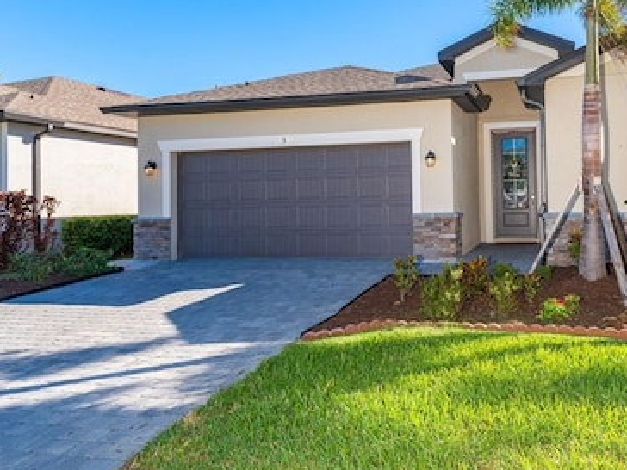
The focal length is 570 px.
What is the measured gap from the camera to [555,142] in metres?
9.42

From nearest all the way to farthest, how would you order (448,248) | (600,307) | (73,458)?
(73,458), (600,307), (448,248)

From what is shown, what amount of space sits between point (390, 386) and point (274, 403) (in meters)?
0.87

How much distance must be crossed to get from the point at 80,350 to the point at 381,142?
23.7 ft

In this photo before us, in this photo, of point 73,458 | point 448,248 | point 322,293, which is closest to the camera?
point 73,458

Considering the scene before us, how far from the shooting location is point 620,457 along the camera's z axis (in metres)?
3.07

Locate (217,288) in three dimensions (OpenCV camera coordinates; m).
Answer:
(-1.52, 0.87, 9.74)

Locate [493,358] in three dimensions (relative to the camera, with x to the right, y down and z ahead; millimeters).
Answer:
(1563, 1076, 4820)

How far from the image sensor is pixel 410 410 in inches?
155

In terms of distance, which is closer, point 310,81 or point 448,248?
point 448,248

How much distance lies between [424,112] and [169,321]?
655cm

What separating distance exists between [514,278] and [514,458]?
421 centimetres

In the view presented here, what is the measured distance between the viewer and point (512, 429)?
3.50 m

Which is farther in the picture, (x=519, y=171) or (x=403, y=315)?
(x=519, y=171)

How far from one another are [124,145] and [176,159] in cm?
470

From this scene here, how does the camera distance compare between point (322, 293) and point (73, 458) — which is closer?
point (73, 458)

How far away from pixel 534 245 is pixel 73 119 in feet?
39.4

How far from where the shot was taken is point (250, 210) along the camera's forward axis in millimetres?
13084

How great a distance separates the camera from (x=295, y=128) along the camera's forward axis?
12426 millimetres

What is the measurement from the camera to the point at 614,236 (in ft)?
22.4

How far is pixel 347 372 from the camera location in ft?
15.9

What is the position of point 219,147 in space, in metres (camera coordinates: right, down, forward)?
(-2.01, -1.95, 13.05)

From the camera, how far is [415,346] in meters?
5.37
